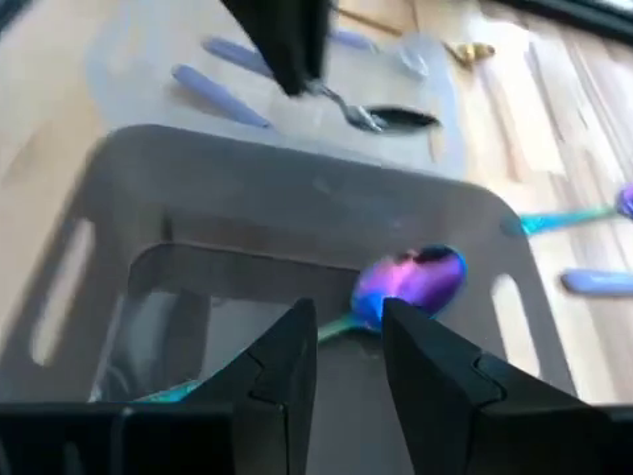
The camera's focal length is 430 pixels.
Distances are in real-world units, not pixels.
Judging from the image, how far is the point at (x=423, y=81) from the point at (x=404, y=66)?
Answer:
1.0 in
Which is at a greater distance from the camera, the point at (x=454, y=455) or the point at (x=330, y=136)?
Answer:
the point at (x=330, y=136)
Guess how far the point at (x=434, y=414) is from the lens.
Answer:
2.9 in
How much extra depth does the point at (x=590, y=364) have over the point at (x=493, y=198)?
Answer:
2.4 in
